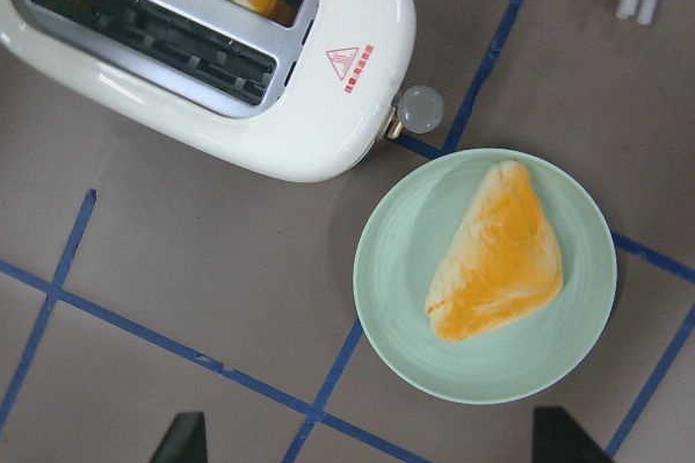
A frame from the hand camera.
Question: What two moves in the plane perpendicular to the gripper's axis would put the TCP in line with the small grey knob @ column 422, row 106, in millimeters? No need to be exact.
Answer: 38 mm right, 110 mm up

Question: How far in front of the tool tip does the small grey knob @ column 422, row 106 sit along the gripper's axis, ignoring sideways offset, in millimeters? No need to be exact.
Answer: 129 mm

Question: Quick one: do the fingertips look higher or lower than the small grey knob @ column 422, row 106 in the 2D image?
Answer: lower

